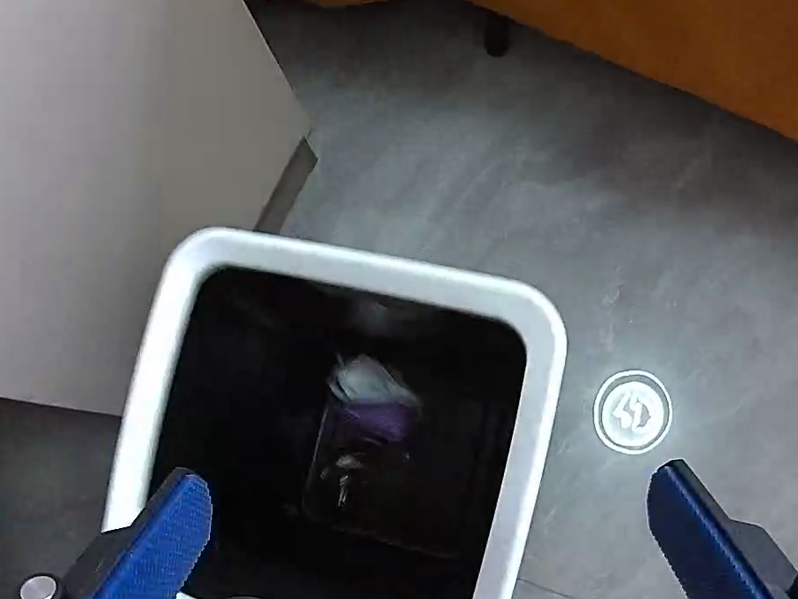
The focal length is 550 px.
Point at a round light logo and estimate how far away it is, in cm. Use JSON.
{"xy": [633, 409], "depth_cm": 51.0}
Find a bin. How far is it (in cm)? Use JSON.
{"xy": [541, 416], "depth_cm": 23.1}
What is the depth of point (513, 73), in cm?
61.1
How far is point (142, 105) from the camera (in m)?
0.30
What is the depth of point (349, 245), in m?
0.58
